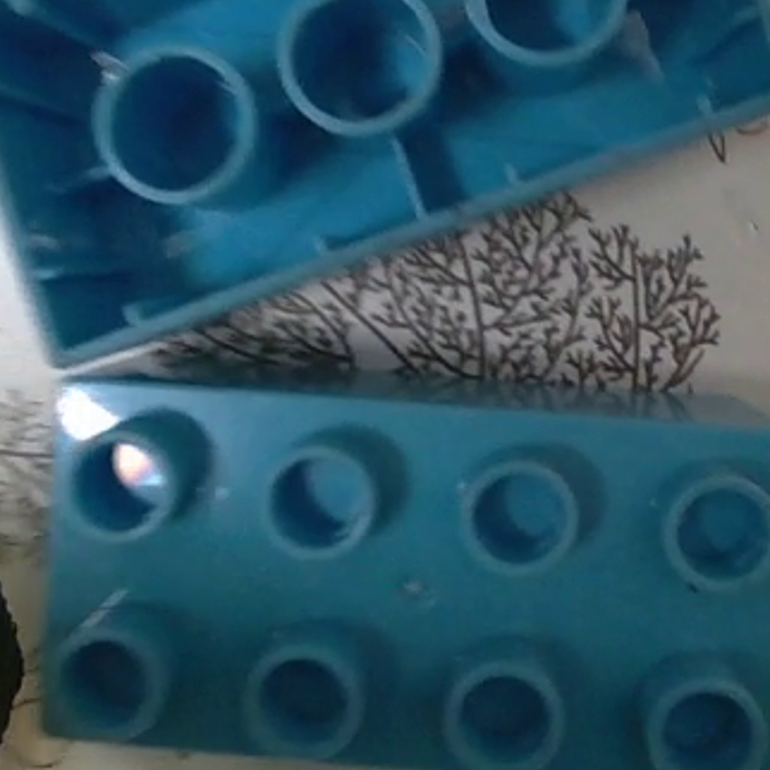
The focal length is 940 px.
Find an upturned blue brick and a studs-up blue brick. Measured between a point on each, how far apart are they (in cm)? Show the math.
Upturned blue brick: at (362, 92), depth: about 9.1 cm
Studs-up blue brick: at (424, 579), depth: about 8.0 cm
Offset in the image plane: about 4.4 cm
Depth offset = 9.1 - 8.0 = 1.1 cm
Total distance = sqrt(offset in the image plane^2 + depth offset^2) = sqrt(4.4^2 + 1.1^2) = 4.5 cm
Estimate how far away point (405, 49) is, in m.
0.089
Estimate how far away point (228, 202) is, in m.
0.086
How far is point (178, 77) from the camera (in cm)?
8.3
